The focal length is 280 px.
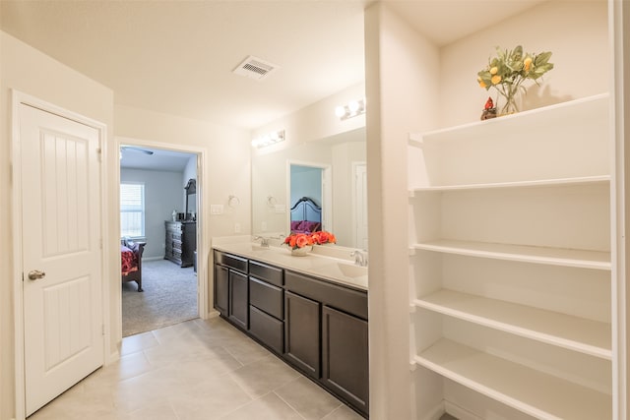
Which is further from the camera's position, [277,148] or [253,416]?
[277,148]

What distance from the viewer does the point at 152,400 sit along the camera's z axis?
6.77 feet

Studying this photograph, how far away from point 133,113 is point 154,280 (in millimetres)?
3514

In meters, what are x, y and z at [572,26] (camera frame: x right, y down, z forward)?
(1.32, -0.94, 1.46)

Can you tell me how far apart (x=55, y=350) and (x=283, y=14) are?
284cm

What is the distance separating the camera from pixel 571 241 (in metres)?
1.46

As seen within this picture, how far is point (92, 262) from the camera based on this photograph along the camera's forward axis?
96.3 inches

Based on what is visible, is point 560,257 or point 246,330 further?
point 246,330

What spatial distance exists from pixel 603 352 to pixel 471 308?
55 centimetres

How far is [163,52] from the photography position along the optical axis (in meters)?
2.03

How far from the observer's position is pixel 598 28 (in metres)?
1.38

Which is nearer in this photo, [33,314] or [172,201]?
[33,314]

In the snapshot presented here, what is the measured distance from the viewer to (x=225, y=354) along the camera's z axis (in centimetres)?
271

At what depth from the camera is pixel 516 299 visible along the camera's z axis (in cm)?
164

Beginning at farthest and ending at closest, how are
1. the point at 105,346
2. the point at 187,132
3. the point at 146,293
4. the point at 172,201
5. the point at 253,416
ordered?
the point at 172,201
the point at 146,293
the point at 187,132
the point at 105,346
the point at 253,416

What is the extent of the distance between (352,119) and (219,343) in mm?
2601

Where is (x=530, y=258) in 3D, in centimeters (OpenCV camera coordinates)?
(99, 22, 131)

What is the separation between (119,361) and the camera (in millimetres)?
2605

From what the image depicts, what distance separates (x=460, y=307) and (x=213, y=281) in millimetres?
3002

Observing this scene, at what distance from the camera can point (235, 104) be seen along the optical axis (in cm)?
302

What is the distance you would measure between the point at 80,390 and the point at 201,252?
5.56 feet

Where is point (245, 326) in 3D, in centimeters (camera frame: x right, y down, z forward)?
(-74, 124, 303)

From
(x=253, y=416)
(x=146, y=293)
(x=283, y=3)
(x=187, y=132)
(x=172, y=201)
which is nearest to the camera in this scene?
(x=283, y=3)
